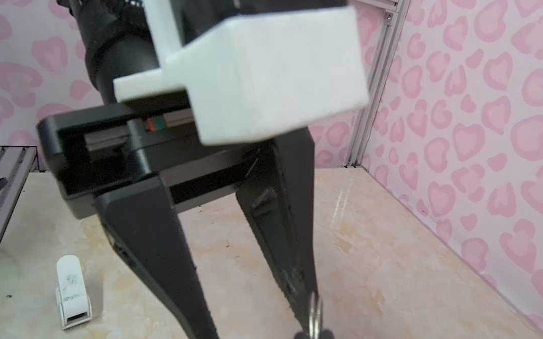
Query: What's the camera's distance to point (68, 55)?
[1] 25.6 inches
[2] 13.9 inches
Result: 1
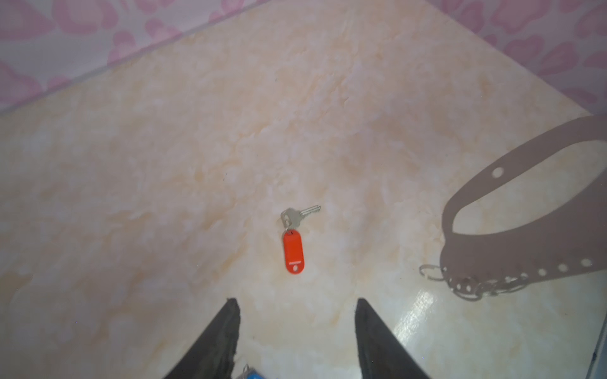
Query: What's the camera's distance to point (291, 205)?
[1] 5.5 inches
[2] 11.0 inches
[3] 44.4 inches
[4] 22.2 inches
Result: 2
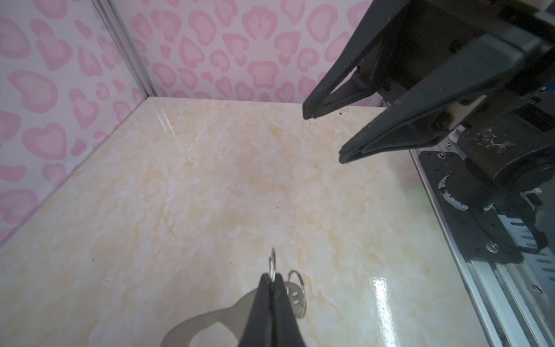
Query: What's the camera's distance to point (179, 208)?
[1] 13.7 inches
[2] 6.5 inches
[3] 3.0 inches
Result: 1
